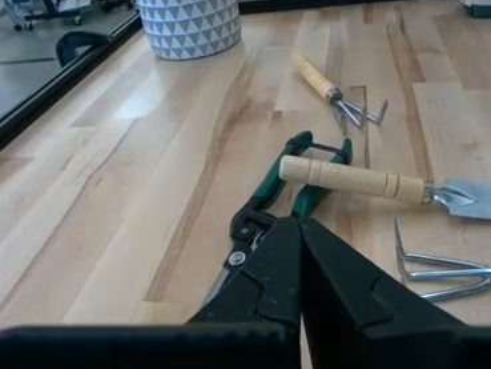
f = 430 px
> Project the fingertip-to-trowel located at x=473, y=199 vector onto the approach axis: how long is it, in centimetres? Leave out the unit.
14.9
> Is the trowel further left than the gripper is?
no
